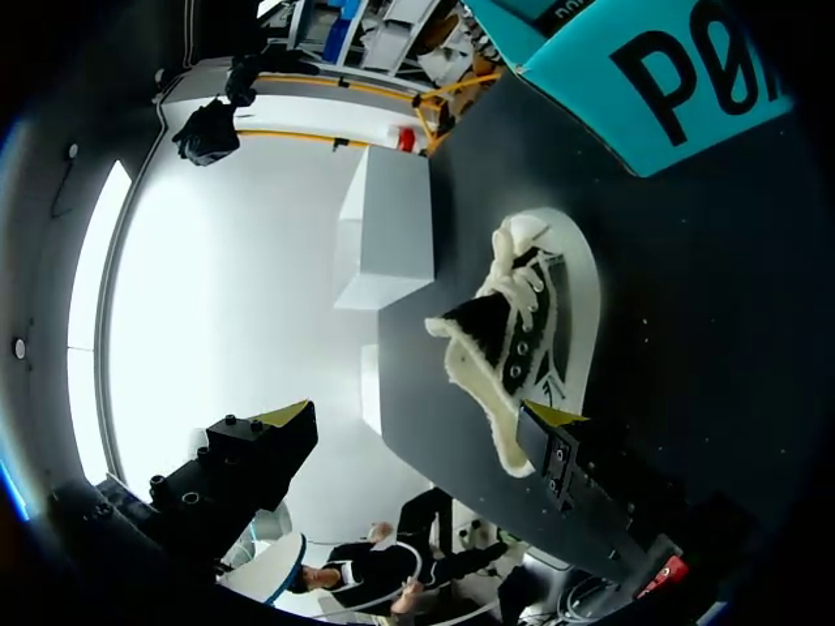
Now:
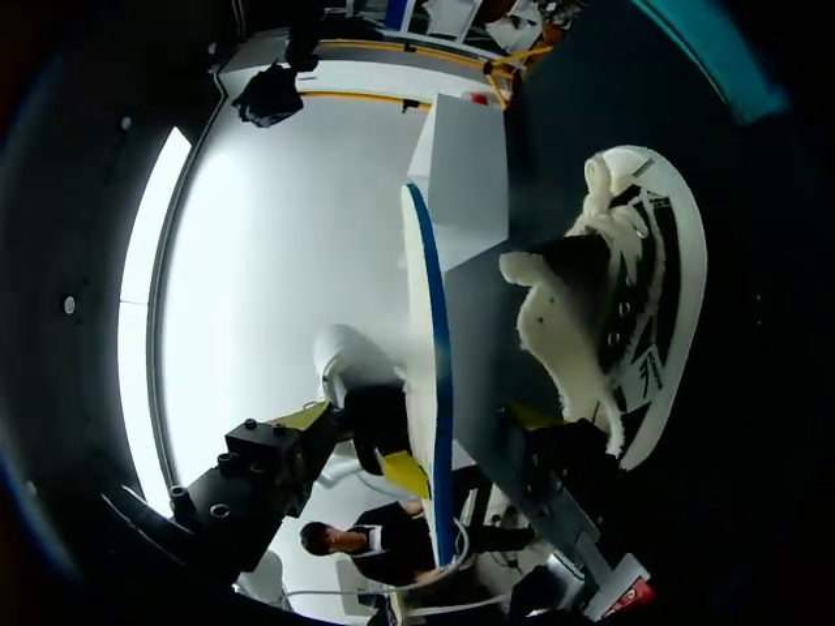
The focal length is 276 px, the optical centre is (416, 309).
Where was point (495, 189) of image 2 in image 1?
[421, 237]
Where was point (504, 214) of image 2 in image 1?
[429, 256]
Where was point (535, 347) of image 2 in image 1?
[461, 380]
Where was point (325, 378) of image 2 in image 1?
hidden
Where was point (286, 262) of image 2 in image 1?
[224, 306]
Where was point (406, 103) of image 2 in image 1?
[337, 142]
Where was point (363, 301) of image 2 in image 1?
[301, 341]
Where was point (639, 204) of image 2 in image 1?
[536, 264]
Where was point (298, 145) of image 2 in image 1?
[235, 184]
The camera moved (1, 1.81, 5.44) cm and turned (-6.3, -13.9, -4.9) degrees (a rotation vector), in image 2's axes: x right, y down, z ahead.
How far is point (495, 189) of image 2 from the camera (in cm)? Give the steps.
In image 1: (421, 237)
Lens distortion: too large to triangulate
Depth ≈ 42.3 cm
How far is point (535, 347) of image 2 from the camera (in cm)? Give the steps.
In image 1: (461, 380)
Lens distortion: too large to triangulate
Depth ≈ 19.1 cm
